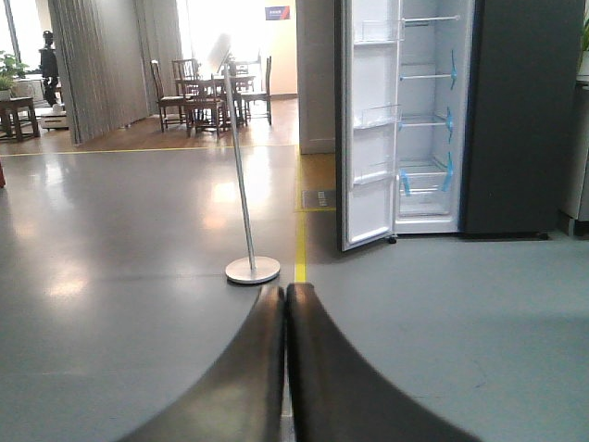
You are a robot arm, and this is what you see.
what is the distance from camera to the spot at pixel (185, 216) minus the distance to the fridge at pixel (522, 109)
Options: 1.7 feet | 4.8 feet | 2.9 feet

2.9 feet

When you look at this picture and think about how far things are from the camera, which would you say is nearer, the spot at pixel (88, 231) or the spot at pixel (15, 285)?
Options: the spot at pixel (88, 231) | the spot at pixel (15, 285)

the spot at pixel (15, 285)

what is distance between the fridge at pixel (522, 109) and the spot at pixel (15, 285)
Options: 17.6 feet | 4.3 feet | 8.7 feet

8.7 feet

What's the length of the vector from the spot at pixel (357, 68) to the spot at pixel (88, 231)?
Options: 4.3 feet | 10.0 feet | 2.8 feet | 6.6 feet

6.6 feet

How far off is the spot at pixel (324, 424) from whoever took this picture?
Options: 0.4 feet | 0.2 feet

0.2 feet

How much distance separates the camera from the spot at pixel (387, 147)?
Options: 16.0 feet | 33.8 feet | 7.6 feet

7.6 feet

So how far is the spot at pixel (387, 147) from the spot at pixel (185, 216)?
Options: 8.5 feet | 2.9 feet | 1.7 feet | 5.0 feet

5.0 feet

